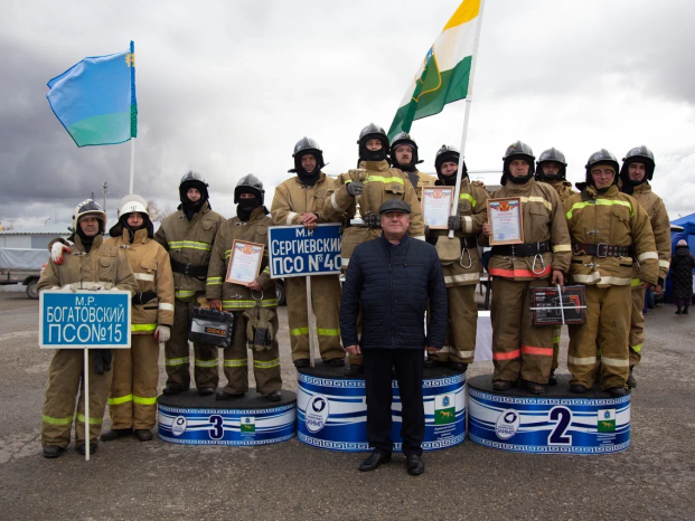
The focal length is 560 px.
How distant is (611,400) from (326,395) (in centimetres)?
265

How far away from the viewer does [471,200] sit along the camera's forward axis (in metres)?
5.98

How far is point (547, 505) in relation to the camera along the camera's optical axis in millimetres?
4124

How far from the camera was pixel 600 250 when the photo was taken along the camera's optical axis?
17.7 feet

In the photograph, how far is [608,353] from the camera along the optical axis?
5.35 m

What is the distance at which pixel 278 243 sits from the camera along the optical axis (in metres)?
5.63

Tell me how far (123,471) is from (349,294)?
248cm

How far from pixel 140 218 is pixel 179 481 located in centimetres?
267

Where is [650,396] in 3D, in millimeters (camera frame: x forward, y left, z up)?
(7258, -3940, -1766)

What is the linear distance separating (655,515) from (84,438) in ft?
15.8

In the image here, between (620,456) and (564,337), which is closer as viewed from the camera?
(620,456)

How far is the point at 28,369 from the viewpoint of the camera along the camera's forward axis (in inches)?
363

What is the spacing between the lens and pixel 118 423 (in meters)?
5.67

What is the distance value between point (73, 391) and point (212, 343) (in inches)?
51.9

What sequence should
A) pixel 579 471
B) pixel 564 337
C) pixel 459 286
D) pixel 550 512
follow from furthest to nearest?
pixel 564 337 > pixel 459 286 > pixel 579 471 > pixel 550 512

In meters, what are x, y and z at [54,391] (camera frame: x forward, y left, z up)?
(5.20, 2.70, -1.21)

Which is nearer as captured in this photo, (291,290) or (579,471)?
(579,471)

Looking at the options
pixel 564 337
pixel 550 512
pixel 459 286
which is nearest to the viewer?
pixel 550 512

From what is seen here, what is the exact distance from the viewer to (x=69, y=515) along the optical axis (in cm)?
405

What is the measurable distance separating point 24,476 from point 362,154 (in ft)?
13.7

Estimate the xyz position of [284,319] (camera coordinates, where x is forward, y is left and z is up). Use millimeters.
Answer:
(15063, 1678, -1574)

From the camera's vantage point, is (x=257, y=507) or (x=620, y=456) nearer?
(x=257, y=507)

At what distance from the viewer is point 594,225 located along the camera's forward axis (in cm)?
545
